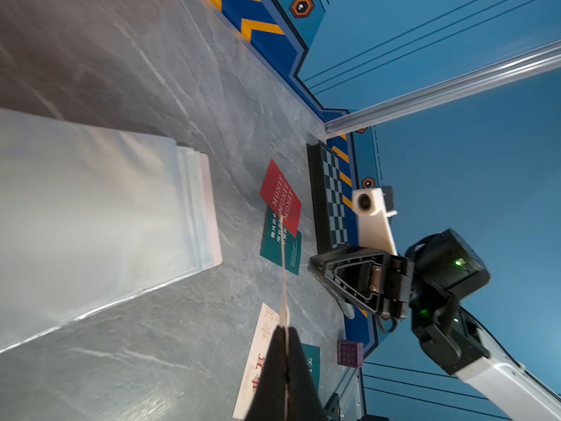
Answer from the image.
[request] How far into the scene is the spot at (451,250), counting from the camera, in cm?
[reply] around 29.1 centimeters
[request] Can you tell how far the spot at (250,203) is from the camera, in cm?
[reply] around 40.4 centimeters
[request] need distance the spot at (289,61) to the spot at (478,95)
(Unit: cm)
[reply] around 54.9 centimeters
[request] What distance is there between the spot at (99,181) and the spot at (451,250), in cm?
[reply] around 38.5 centimeters
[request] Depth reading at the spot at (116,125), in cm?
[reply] around 23.8 centimeters
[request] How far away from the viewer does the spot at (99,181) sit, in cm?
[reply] around 20.4 centimeters
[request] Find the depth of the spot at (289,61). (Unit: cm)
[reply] around 56.2 centimeters
